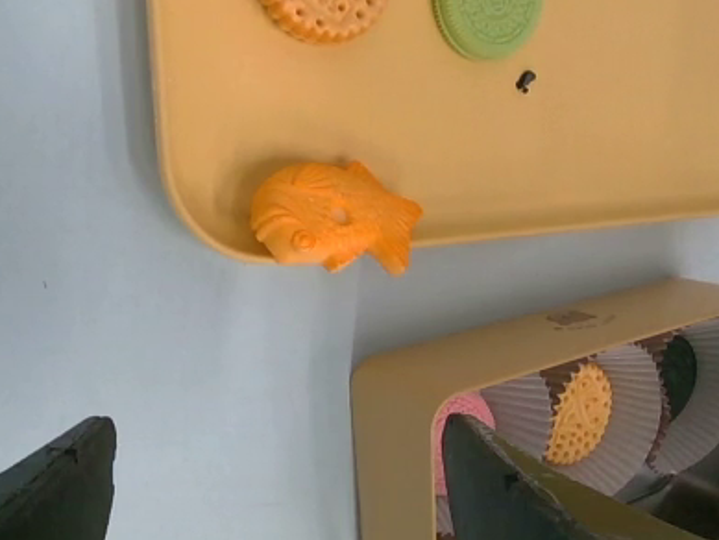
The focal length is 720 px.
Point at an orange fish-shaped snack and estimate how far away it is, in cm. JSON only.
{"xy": [326, 215], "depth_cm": 22.3}
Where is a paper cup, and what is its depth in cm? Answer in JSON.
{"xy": [708, 415], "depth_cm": 34.1}
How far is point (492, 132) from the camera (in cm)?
27.2
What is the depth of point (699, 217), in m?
0.323
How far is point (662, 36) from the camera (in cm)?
29.8
